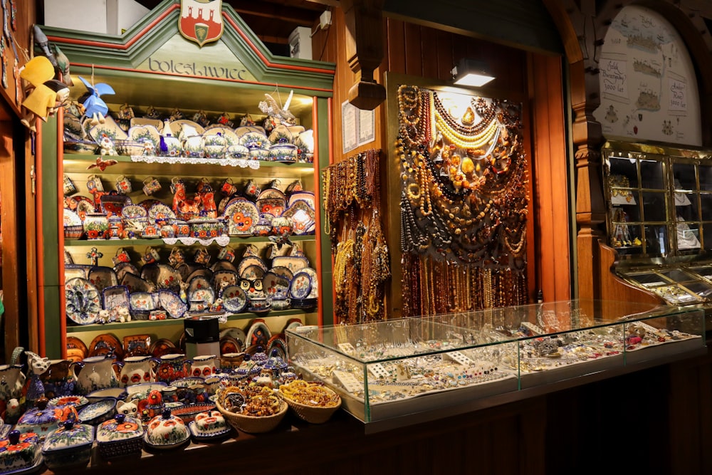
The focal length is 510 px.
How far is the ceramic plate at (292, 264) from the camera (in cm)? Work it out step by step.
Edges: (271, 264), (309, 265)
True span ≈ 27.4 cm
Span in pixels = √((309 − 271)² + (265 − 264)²) = 38 px
Distance from the camera = focal length × true span / span in pixels = 510 × 27.4 / 38 = 367.7 cm
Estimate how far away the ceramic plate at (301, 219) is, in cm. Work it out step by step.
Edges: (299, 200), (299, 235)
True span ≈ 25.4 cm
Span in pixels = 235 − 200 = 35 px
Distance from the camera = focal length × true span / span in pixels = 510 × 25.4 / 35 = 370.1 cm
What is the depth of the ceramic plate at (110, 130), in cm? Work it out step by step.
Edges: (88, 132), (126, 132)
True span ≈ 24.4 cm
Span in pixels = 126 − 88 = 38 px
Distance from the camera = focal length × true span / span in pixels = 510 × 24.4 / 38 = 327.5 cm
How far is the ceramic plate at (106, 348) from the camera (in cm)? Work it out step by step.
Edges: (88, 349), (123, 349)
True span ≈ 21.8 cm
Span in pixels = 123 − 88 = 35 px
Distance from the camera = focal length × true span / span in pixels = 510 × 21.8 / 35 = 317.7 cm
